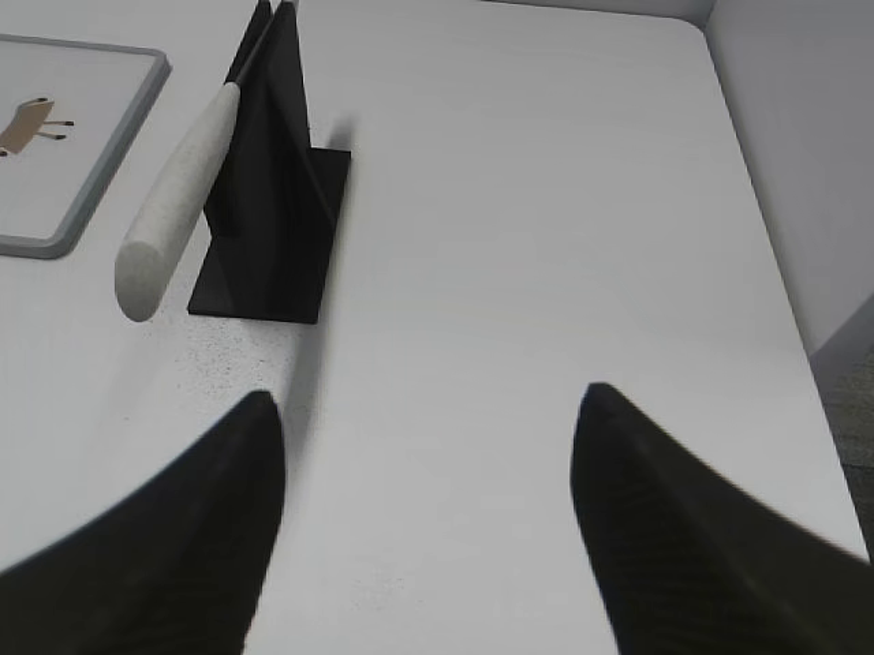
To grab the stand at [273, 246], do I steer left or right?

left

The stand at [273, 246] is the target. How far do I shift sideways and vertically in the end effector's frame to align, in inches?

3.6 left, 2.5 down

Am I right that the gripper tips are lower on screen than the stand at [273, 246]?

yes

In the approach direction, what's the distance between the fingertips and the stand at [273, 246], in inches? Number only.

11.4

